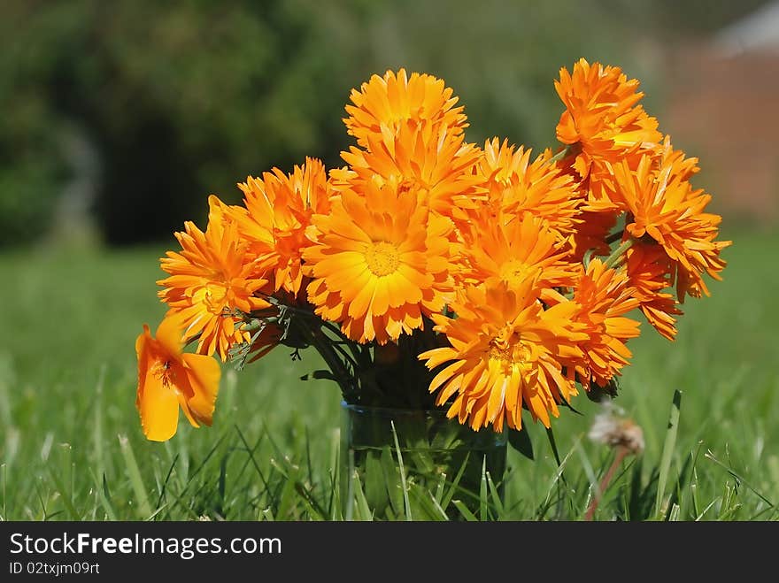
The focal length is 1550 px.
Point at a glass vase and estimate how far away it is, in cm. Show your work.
Location: (417, 466)
Opposite edges: (341, 457), (502, 475)
Apparent span = √((502 − 341)² + (475 − 457)²) = 162 px
Real span ≈ 6.8 cm
Distance = focal length × real span ÷ apparent span = 1550 × 6.8 ÷ 162 = 65.1 cm
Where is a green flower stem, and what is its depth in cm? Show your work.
Location: (331, 359)
Opposite edges: (305, 325), (352, 394)
Apparent span = √((352 − 305)² + (394 − 325)²) = 83 px
Real span ≈ 3.5 cm
Distance = focal length × real span ÷ apparent span = 1550 × 3.5 ÷ 83 = 65.4 cm
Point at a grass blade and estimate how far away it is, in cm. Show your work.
Location: (667, 451)
Opposite edges: (656, 517), (678, 389)
Apparent span = √((678 − 656)² + (517 − 389)²) = 130 px
Real span ≈ 5.8 cm
Distance = focal length × real span ÷ apparent span = 1550 × 5.8 ÷ 130 = 69.2 cm
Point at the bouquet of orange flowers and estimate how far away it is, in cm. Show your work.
Location: (442, 262)
Opposite edges: (145, 328), (707, 200)
Apparent span = √((707 − 145)² + (328 − 200)²) = 576 px
Real span ≈ 22.8 cm
Distance = focal length × real span ÷ apparent span = 1550 × 22.8 ÷ 576 = 61.4 cm
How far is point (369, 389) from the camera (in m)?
0.646
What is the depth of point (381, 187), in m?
0.590
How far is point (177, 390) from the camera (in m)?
0.620
